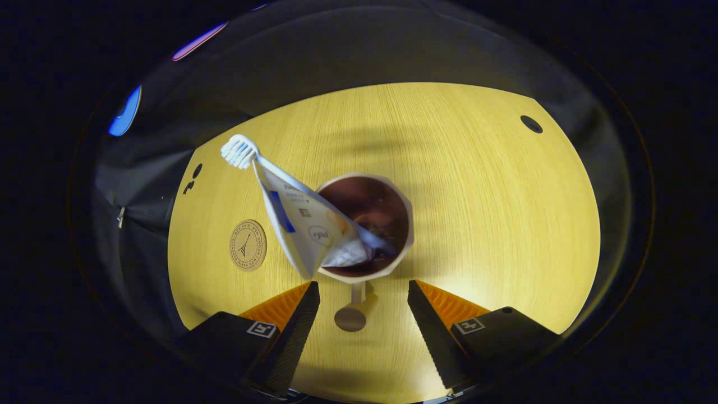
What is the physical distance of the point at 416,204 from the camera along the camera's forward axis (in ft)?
0.658

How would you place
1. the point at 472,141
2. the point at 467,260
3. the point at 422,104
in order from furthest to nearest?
the point at 422,104 → the point at 472,141 → the point at 467,260

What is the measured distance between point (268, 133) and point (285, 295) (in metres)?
0.347

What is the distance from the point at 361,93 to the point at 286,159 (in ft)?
0.670

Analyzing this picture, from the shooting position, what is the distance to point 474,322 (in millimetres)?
59

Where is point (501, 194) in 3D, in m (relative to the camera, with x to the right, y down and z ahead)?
(0.181, -0.017, 0.176)

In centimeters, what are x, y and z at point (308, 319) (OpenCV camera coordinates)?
(-3.5, 8.9, 10.0)

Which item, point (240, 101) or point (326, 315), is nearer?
point (326, 315)

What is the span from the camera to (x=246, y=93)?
23.5 centimetres

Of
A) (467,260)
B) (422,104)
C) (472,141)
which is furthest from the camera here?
(422,104)

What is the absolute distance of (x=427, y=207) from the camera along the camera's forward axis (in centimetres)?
19.7

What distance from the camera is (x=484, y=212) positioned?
177 mm

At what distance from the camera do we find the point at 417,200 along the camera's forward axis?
20.2cm

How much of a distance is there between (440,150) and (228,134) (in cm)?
51.9

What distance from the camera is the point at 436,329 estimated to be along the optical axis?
76 mm

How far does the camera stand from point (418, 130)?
0.232m

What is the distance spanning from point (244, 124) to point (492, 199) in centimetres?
55.1

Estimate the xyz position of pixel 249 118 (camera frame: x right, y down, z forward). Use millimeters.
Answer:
(-277, -252, 339)

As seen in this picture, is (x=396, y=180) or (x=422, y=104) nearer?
(x=396, y=180)

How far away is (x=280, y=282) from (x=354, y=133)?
26.8 centimetres

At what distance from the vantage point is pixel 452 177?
0.200 metres

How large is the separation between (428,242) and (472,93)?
33.7cm

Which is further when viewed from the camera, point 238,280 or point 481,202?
point 238,280
